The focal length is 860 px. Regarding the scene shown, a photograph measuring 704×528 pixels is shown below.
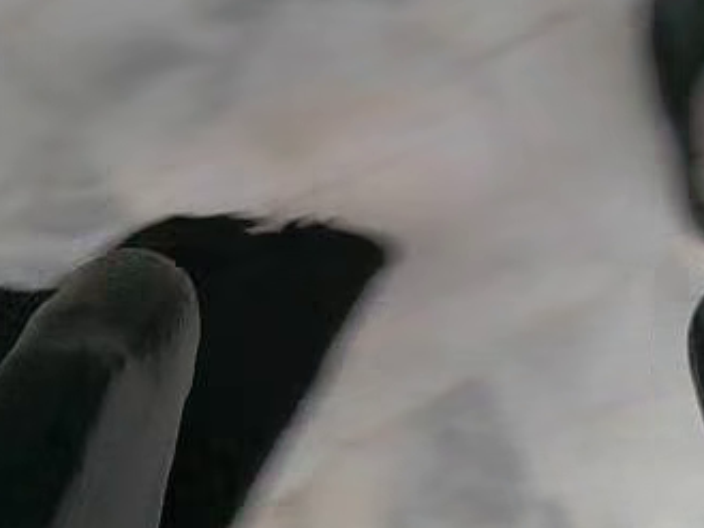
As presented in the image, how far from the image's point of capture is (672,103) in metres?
0.545

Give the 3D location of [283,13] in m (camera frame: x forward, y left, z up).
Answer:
(0.571, 0.044, 0.165)

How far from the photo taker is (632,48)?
541 millimetres

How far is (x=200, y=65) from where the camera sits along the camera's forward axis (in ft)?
1.935

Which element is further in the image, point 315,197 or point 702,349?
point 315,197

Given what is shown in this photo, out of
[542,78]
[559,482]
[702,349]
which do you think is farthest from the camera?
[559,482]

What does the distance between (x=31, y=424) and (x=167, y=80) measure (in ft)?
1.828

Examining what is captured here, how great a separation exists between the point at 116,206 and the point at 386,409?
25.4 centimetres

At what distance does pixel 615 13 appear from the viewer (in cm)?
53.5

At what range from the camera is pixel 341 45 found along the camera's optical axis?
573 mm

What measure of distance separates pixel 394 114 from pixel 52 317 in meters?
0.516

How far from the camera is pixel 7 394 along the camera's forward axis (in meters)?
0.069

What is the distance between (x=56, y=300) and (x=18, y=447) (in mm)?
27

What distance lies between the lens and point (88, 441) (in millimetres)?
67

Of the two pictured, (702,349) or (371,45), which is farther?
(371,45)

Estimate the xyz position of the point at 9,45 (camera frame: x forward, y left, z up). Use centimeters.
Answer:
(61.2, 23.9, 15.3)

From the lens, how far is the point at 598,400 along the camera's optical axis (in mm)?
630

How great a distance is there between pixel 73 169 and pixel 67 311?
1.929 feet

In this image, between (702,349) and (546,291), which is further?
(546,291)

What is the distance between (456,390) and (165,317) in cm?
57.3

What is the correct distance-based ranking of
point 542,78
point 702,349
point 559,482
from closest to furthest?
point 702,349, point 542,78, point 559,482

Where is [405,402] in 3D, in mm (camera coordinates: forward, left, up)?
(661, -42, -107)

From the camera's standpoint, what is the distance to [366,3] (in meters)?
0.560
